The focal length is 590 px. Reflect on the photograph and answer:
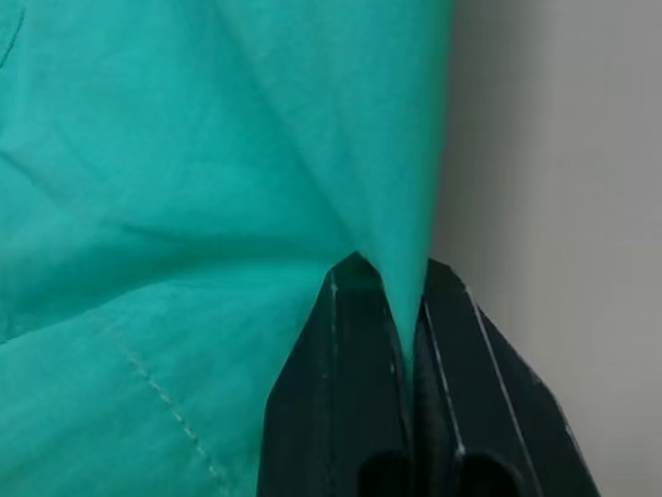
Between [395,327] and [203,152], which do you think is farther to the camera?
[203,152]

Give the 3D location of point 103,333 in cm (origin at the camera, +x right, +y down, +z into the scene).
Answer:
(-3.8, 1.4, 9.9)

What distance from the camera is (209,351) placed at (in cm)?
9.0

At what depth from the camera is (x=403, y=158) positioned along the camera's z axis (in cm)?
7.7

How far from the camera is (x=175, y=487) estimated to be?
0.275 ft

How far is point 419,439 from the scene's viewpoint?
0.07 m

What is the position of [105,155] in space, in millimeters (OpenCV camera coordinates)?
(-44, -18, 111)

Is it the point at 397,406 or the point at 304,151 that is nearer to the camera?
the point at 397,406

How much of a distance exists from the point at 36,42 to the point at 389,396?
0.12 metres

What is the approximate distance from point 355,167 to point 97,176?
0.06 metres

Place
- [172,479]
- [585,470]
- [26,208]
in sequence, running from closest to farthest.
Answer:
[585,470] → [172,479] → [26,208]

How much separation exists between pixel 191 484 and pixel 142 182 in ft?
0.17

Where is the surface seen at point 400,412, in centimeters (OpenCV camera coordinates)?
(0.7, 1.7, 6.3)

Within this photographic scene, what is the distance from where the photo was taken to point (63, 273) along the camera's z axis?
0.351ft

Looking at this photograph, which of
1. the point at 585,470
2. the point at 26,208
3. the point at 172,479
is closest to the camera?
the point at 585,470

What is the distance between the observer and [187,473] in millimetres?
84

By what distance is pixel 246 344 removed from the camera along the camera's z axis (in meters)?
0.09

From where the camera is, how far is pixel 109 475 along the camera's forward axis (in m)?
0.09

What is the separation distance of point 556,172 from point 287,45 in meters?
0.06

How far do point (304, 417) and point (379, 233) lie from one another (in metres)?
0.03

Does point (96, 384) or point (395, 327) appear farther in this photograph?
point (96, 384)

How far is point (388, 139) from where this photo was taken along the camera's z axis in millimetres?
76
